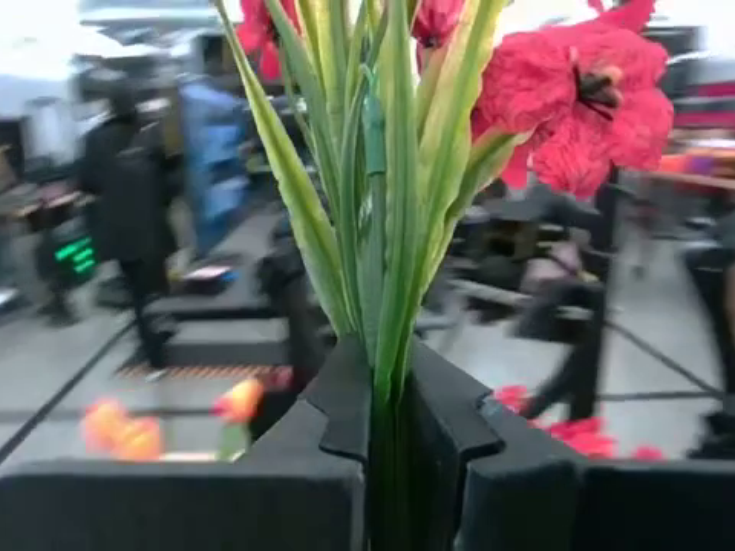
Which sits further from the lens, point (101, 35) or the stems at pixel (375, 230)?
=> point (101, 35)
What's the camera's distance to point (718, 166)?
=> 3.81 metres
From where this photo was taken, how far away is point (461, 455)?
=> 0.06 metres
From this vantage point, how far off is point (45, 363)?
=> 3.15 metres
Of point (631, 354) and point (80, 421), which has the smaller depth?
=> point (80, 421)
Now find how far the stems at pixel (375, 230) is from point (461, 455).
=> 0.05 metres
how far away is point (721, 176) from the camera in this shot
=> 3.79 metres
